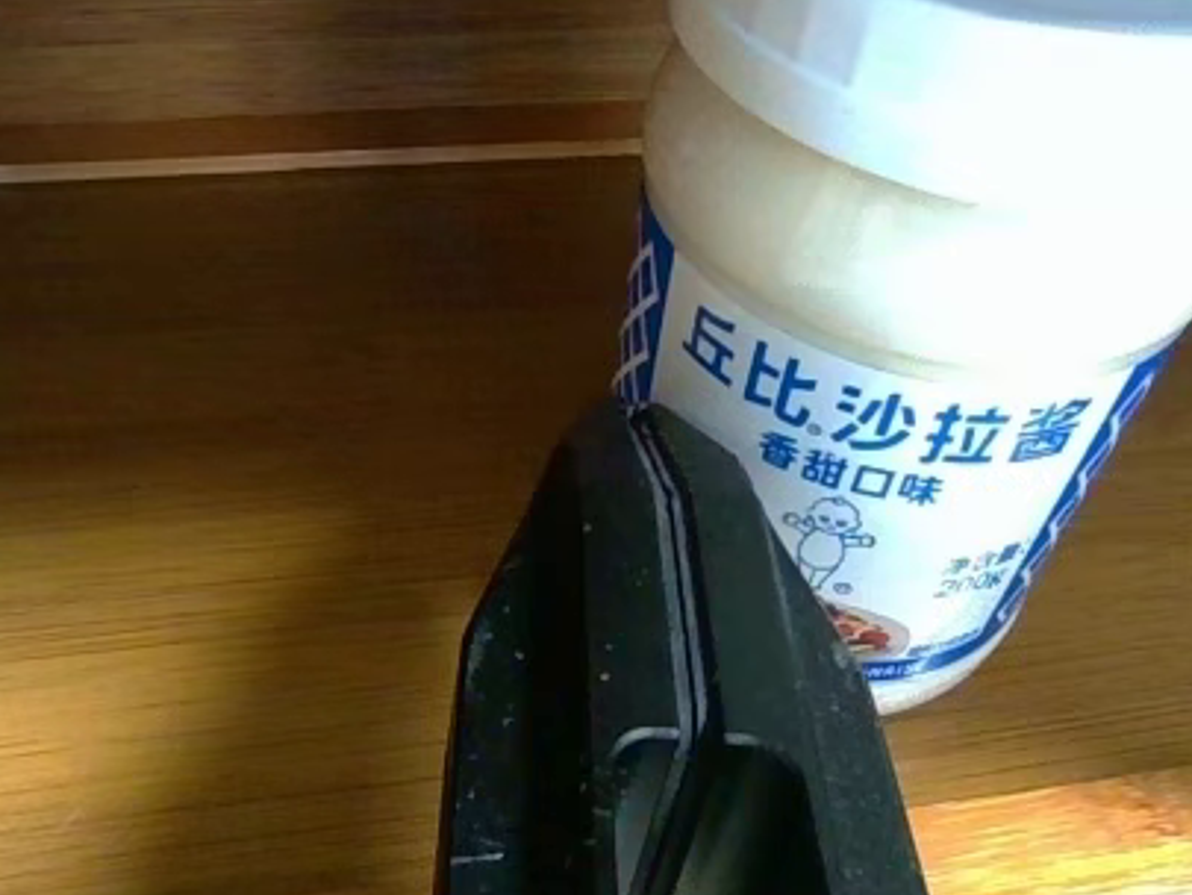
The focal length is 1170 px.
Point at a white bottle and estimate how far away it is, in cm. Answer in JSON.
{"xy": [1005, 33], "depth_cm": 8.0}
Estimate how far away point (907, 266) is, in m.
0.094
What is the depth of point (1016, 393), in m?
0.103
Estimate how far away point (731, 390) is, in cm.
10.2
